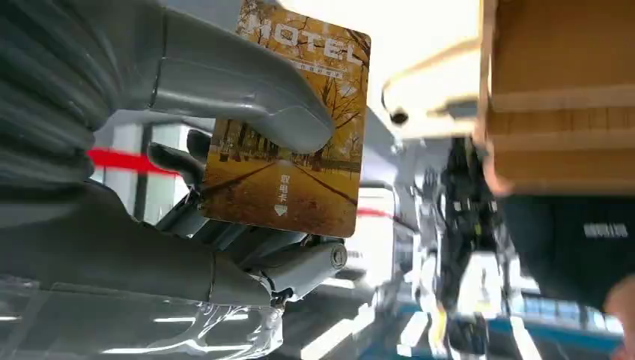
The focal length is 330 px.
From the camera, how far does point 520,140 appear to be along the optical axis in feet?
0.54

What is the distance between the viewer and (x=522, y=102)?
0.470 feet

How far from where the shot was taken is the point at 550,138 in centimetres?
15.9

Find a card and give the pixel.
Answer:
(314, 189)
